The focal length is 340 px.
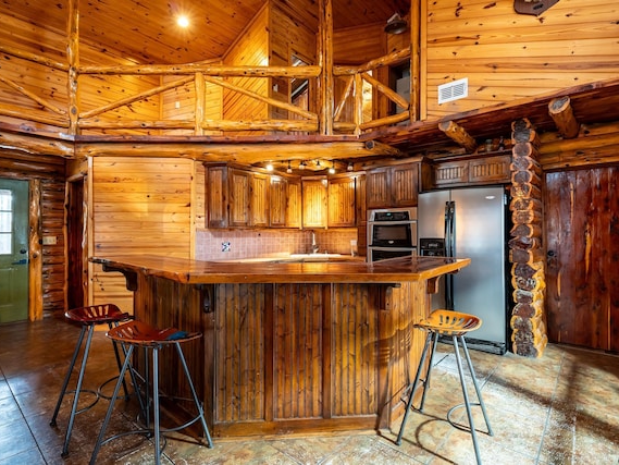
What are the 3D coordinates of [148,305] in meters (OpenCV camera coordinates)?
(-1.33, 0.61, 2.81)

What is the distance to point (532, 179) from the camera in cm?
370

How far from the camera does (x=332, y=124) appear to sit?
173 inches

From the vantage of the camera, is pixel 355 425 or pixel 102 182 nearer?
pixel 355 425

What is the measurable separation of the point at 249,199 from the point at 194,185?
0.91 metres

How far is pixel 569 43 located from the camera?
117 inches

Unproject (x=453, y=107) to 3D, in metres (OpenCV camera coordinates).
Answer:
(1.53, -1.33, 3.55)

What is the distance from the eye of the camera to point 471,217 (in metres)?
4.00

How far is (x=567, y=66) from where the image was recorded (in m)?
2.98

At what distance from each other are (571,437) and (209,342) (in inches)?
99.1

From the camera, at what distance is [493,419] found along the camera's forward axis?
247 cm

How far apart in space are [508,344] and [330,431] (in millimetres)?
2655

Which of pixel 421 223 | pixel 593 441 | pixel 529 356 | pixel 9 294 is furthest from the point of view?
pixel 9 294

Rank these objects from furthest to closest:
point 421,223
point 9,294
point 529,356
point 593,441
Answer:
point 9,294, point 421,223, point 529,356, point 593,441

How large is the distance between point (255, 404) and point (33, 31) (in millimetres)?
6325

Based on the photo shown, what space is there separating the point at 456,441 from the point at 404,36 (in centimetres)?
597

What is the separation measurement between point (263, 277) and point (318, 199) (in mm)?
4343

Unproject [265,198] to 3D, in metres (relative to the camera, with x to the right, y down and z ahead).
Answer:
(-0.75, -0.59, 5.87)

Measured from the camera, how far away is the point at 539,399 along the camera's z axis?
276 cm

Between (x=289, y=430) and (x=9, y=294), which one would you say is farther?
(x=9, y=294)

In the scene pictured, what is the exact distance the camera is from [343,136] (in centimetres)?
432

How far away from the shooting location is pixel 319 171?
6248 mm

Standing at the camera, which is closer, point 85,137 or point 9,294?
point 85,137
